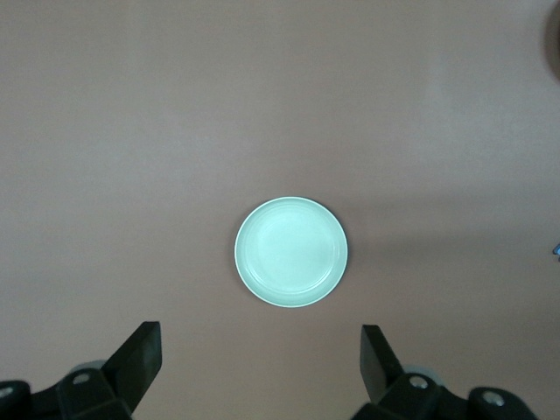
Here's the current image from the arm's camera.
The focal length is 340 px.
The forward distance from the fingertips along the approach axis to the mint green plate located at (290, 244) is 448 mm.
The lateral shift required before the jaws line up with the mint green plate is 24 mm right.
